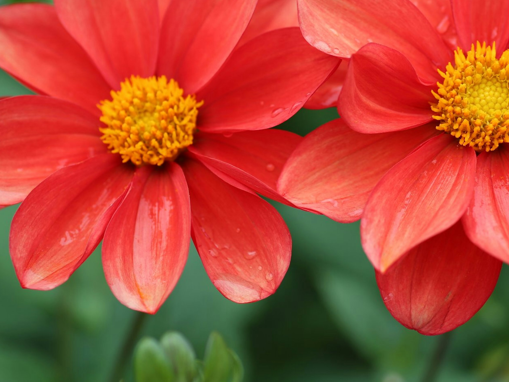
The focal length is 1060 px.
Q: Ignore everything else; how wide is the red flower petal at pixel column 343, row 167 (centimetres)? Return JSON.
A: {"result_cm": 1.8}
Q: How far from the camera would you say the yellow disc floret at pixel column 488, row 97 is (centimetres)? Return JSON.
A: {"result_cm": 20.3}
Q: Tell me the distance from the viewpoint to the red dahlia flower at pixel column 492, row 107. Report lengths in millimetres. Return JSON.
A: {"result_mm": 203}
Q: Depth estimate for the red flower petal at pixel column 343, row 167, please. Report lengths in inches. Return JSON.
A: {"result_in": 7.7}
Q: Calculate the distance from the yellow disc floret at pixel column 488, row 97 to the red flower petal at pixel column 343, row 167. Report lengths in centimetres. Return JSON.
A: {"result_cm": 3.2}
